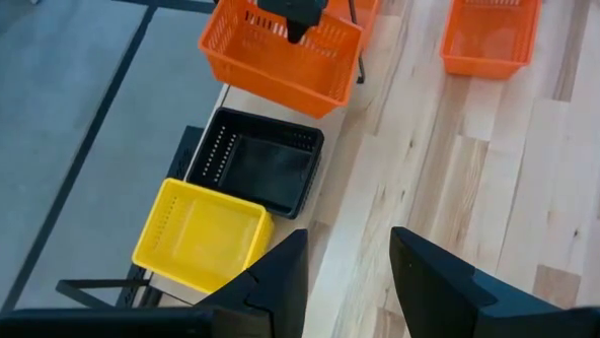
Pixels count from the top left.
[request] Seen from the wrist camera, is moving the orange basket located at column 300, row 74 toward the yellow basket located at column 208, row 228 a move to the right or to the left?
[reply] left
[request] Is it more than 80 cm in a straight line from the gripper's fingertips to the black basket located at column 257, row 160? Reply YES or NO.
[reply] NO
[request] To be placed on the black basket located at column 257, row 160, does the yellow basket located at column 208, row 228 have to go down or up in the frame?
[reply] up
[request] quick one: in the image, would the black basket located at column 257, row 160 go down or up to get to the orange basket located at column 300, row 74?
[reply] up
